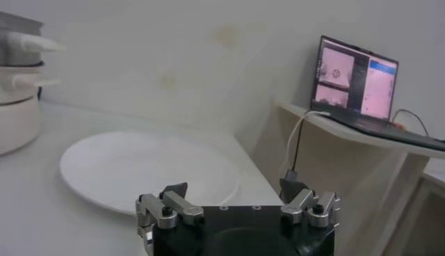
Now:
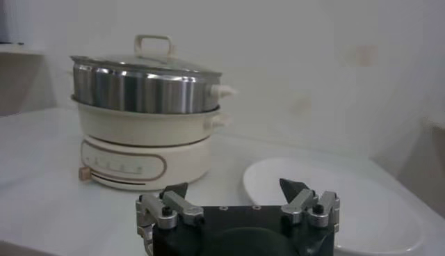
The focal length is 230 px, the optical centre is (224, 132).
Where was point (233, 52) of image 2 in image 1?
[88, 10]
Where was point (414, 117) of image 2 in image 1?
[266, 98]
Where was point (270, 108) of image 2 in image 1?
[136, 81]
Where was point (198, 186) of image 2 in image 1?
[1, 164]
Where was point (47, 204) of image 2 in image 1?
out of view
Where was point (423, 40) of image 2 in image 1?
[272, 31]
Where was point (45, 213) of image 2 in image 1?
out of view
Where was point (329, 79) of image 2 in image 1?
[196, 56]
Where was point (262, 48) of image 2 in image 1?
[124, 11]
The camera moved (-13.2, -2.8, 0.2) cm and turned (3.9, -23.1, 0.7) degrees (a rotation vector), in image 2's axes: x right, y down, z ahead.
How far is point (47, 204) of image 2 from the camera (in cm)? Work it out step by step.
Match in image 1: out of view, so can't triangulate
Depth by eye ≈ 35.9 cm
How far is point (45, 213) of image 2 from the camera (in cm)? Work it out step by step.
Match in image 1: out of view, so can't triangulate
Depth by eye ≈ 33.9 cm
